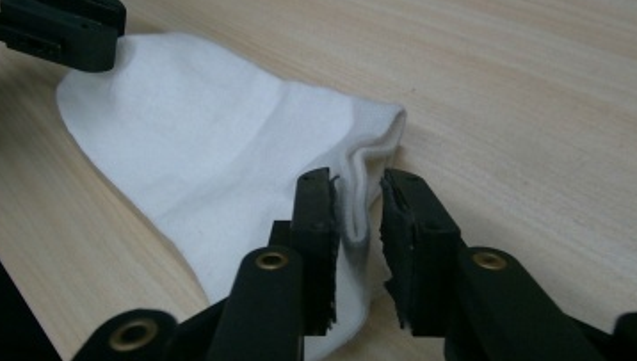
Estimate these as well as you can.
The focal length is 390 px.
Prompt: Can you tell how far the point at x=187, y=109 is from the camera in mm?
Response: roughly 169 mm

Prompt: I want to know how far the point at x=88, y=61 is from the camera. (Unit: mm)
Response: roughly 167 mm

Prompt: The point at x=132, y=73 — depth in mm?
Response: roughly 168 mm

Prompt: Is the camera closer to the point at x=155, y=294 than to the point at x=161, y=86?
Response: yes

Prompt: Say the depth of the point at x=111, y=198. (Unit: mm)
Response: roughly 173 mm

Prompt: how far away is the point at x=452, y=210 from the camera in this shot
(Unit: mm)
Response: roughly 129 mm

